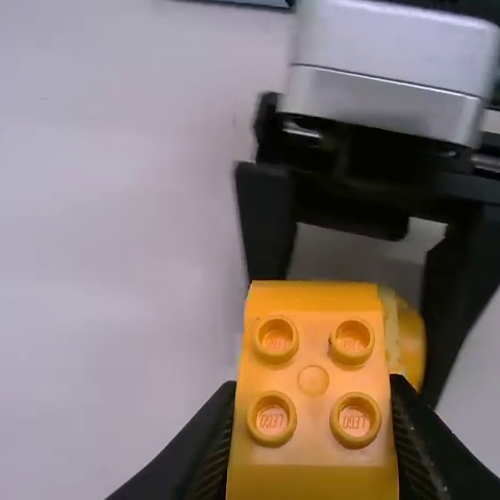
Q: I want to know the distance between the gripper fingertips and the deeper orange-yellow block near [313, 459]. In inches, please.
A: 0.6 in
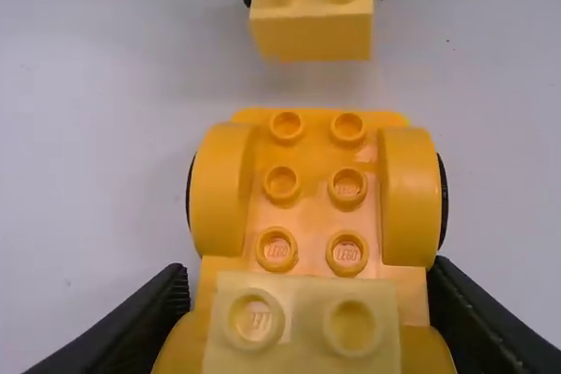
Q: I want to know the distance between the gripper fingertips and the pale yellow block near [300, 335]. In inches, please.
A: 1.1 in
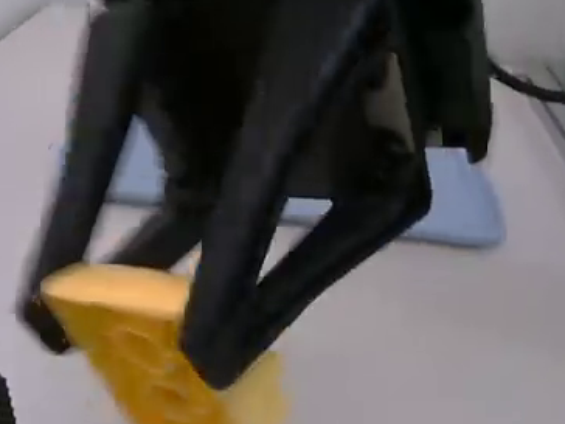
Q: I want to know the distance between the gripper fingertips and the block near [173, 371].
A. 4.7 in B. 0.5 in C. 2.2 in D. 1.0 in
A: D. 1.0 in
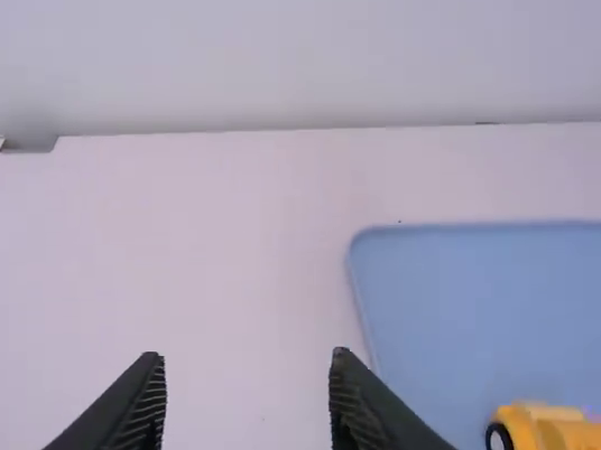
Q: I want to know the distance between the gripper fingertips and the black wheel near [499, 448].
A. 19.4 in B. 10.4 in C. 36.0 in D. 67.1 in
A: B. 10.4 in
